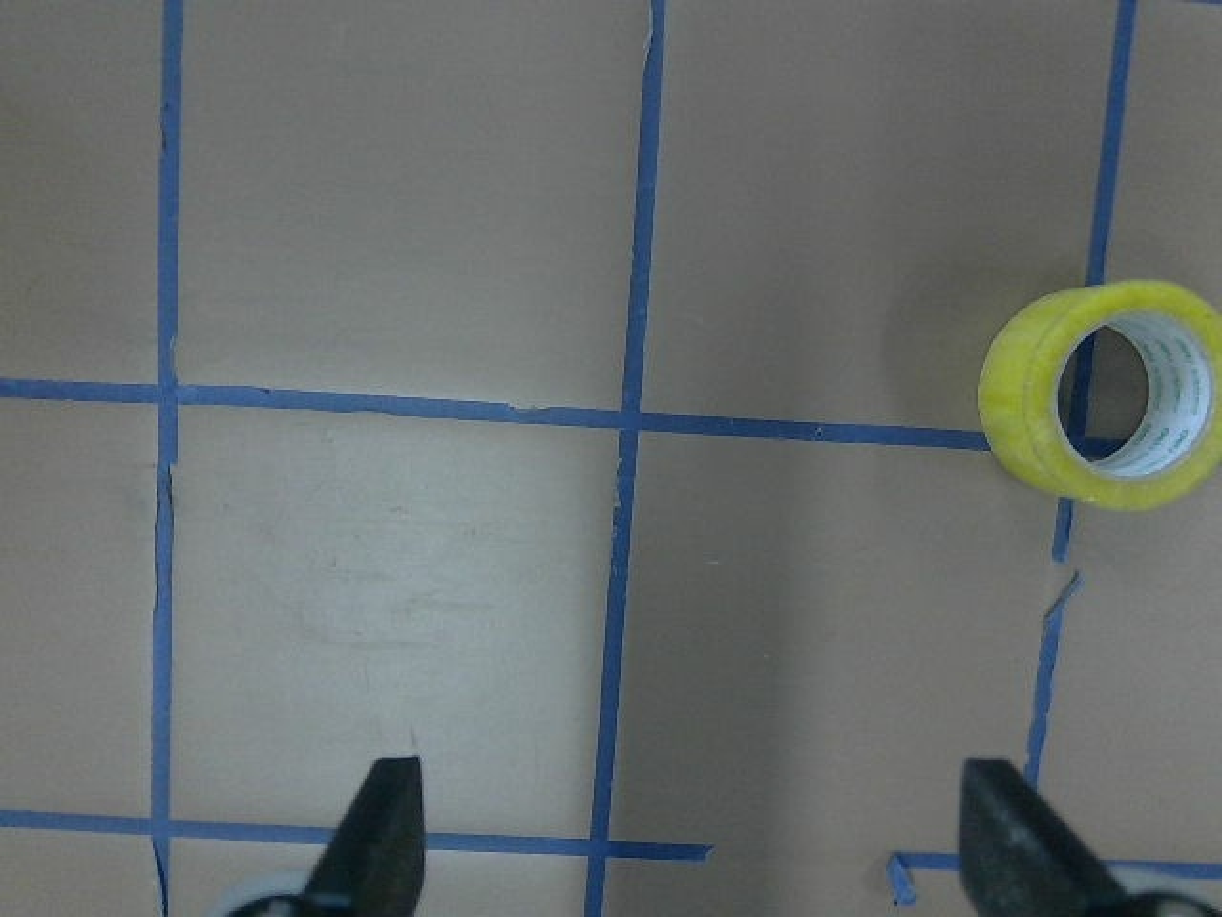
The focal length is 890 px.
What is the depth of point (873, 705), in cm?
49.1
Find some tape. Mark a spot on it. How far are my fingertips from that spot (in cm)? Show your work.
Where the fingertips would meet: pixel (684, 779), depth ≈ 16.0 cm
Tape: pixel (1173, 329), depth ≈ 43.2 cm
Ahead = object depth - fingertip depth = 43.2 - 16.0 = 27.2 cm
Right of the fingertips ≈ 26.0 cm
Down from the fingertips ≈ -12.2 cm
Straight-line distance = √(ahead² + right² + down²) = √(27.2² + 26.0² + (-12.2)²) = 39.6 cm
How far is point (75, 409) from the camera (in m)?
0.459
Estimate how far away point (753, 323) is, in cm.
46.7
